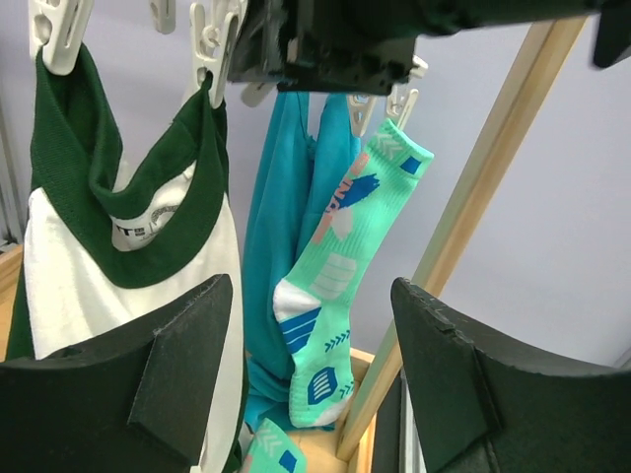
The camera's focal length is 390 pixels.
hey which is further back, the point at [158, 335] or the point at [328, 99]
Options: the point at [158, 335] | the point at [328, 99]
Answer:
the point at [328, 99]
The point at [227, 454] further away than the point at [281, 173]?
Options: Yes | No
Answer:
No
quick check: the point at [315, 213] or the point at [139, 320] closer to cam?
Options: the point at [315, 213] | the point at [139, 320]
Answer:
the point at [139, 320]
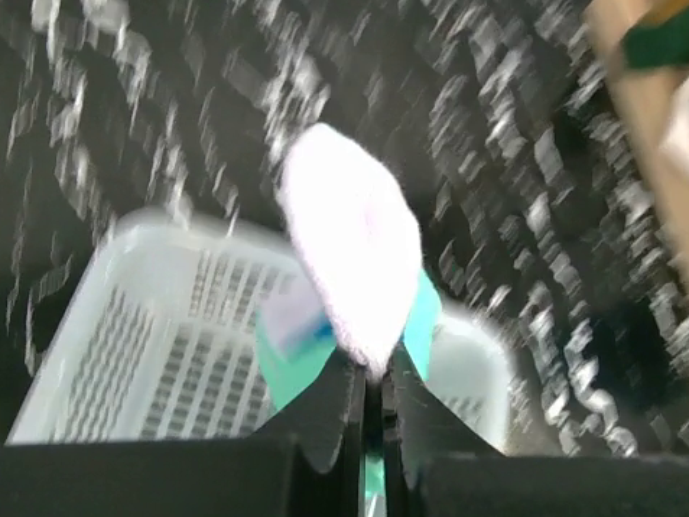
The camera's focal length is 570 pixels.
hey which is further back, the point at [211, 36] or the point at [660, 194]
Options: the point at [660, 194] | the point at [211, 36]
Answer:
the point at [660, 194]
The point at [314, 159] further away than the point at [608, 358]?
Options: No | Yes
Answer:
No
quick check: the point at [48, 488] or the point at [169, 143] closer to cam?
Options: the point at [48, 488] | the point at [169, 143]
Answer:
the point at [48, 488]
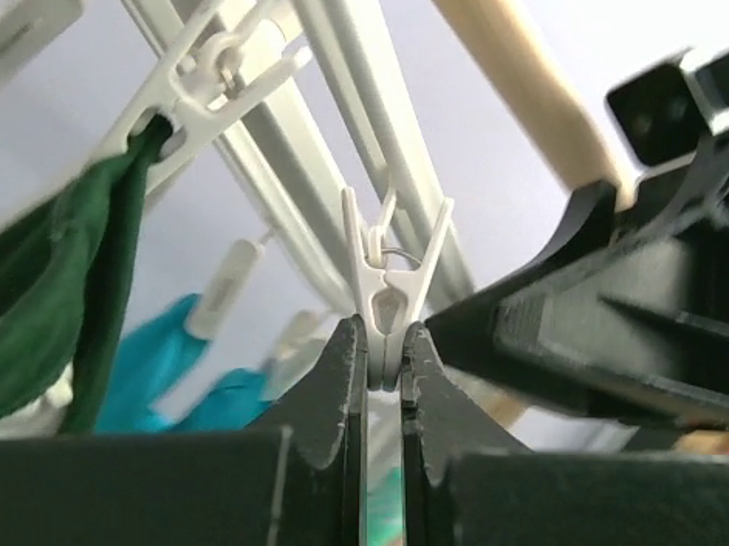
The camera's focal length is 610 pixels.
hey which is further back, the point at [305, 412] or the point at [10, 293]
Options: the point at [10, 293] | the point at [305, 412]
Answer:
the point at [10, 293]
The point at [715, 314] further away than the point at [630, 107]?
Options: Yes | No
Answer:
No
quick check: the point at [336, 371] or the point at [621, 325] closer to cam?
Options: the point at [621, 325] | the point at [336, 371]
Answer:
the point at [336, 371]
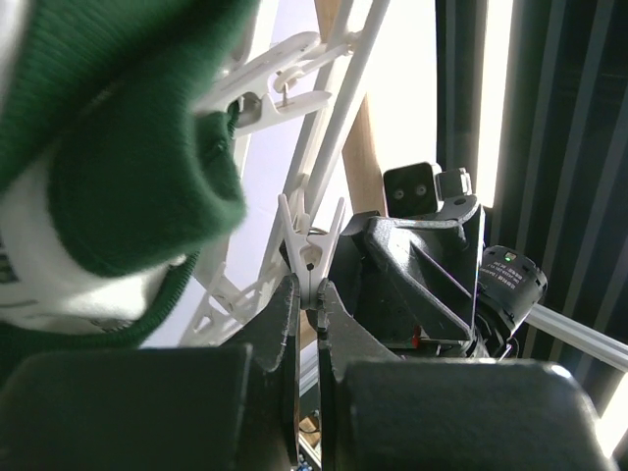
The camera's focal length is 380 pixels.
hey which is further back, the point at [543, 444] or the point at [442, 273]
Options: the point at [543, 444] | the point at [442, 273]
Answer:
the point at [442, 273]
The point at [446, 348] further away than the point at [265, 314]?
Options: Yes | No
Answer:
Yes
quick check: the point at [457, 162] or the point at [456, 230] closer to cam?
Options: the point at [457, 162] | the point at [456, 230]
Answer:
the point at [456, 230]
